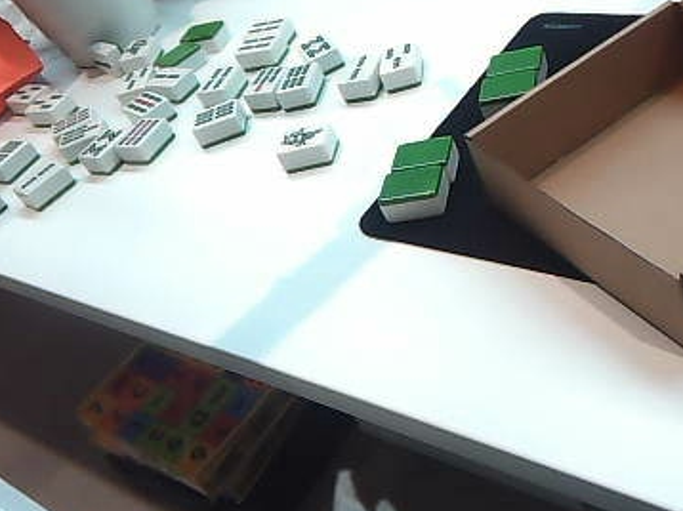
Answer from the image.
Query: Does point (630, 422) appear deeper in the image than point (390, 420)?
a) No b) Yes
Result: a) No
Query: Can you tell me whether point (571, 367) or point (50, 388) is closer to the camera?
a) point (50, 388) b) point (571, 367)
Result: b) point (571, 367)
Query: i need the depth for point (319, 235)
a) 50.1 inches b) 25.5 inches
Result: b) 25.5 inches
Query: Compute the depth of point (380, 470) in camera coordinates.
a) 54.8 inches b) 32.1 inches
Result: a) 54.8 inches
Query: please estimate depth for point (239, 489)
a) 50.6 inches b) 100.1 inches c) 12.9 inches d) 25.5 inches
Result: a) 50.6 inches
